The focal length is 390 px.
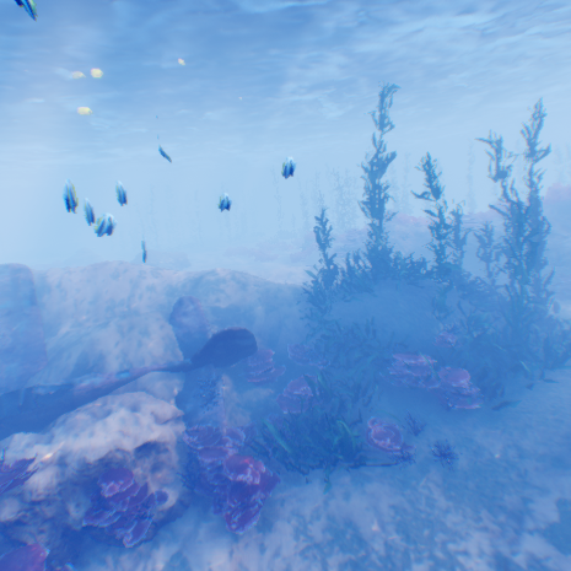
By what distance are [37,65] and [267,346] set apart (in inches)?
674

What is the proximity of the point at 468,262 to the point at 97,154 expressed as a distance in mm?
44857

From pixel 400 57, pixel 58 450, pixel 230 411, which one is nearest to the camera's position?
pixel 58 450

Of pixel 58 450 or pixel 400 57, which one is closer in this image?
pixel 58 450

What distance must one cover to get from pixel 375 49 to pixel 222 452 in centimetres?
2063

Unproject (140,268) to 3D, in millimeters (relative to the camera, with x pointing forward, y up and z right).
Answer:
(17251, 841, -6430)

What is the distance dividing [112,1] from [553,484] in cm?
1818

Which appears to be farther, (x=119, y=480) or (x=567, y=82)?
(x=567, y=82)

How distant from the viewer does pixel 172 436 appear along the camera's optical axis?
32.8ft

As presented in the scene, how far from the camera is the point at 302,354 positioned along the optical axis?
43.5ft

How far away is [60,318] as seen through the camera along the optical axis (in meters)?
15.8

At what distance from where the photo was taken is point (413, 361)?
38.0 feet

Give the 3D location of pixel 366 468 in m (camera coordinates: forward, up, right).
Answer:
(9.68, -4.17, 1.86)

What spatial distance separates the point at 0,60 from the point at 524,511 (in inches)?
942

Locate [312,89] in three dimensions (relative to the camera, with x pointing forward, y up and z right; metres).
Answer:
(26.85, 14.16, 1.91)

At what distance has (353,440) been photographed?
928 centimetres

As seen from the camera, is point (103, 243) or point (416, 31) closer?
point (416, 31)

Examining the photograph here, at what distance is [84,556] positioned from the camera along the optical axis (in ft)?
28.4

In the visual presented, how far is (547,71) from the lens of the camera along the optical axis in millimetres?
29027

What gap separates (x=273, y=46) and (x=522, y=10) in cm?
1153

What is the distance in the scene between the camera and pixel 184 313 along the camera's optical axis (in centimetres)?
1306

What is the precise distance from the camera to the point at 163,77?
2104cm

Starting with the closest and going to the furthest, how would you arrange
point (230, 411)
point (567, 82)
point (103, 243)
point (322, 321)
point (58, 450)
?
point (58, 450), point (230, 411), point (322, 321), point (567, 82), point (103, 243)
